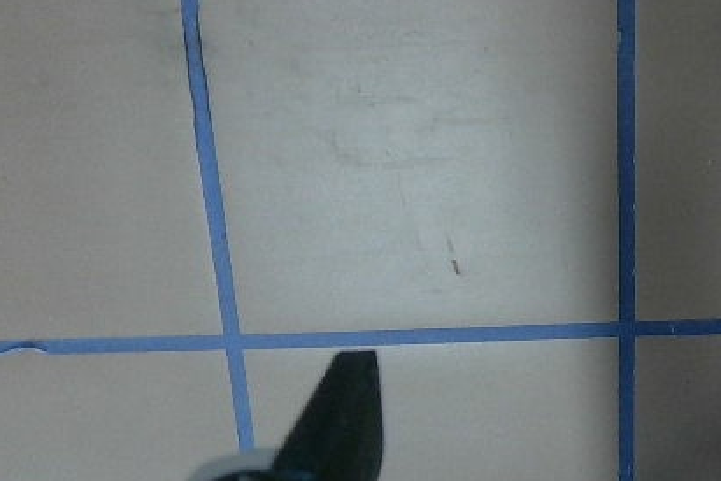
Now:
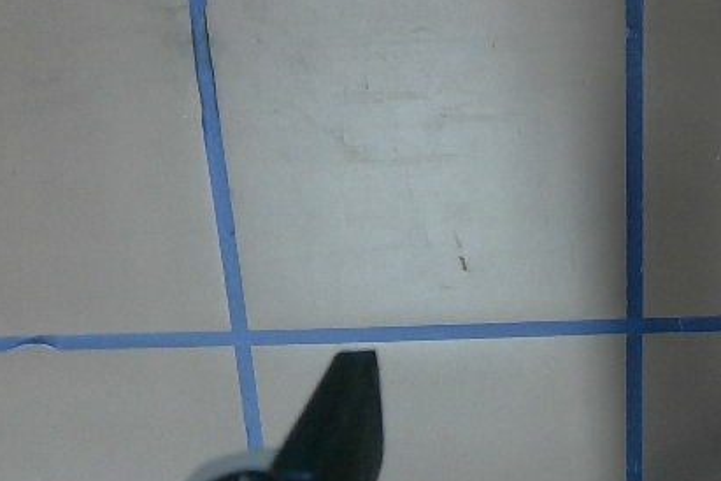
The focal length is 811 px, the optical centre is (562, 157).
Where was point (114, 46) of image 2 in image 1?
[106, 49]
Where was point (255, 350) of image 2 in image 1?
[246, 353]
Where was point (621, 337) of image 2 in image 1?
[614, 341]
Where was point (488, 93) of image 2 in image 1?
[480, 97]
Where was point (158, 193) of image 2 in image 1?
[150, 197]
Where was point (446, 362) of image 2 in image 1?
[438, 365]
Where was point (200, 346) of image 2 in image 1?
[192, 350]
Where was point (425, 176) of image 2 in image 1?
[417, 179]
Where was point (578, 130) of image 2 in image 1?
[569, 134]
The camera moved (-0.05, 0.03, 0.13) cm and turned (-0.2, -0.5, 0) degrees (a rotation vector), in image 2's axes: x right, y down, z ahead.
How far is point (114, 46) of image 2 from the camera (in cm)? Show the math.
In image 1: (106, 49)
Lens distortion: small
Corrected for the turn = (106, 49) rotated by (0.2, 0.5, 0) degrees = (115, 47)
Disparity in x = 115 - 114 = 1 px, too small to triangulate
Depth ≈ 40.9 cm
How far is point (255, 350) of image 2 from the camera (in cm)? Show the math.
In image 1: (246, 353)
Lens distortion: small
Corrected for the turn = (246, 353) rotated by (0.2, 0.5, 0) degrees = (254, 349)
Disparity in x = 254 - 255 = -1 px, too small to triangulate
Depth ≈ 45.3 cm
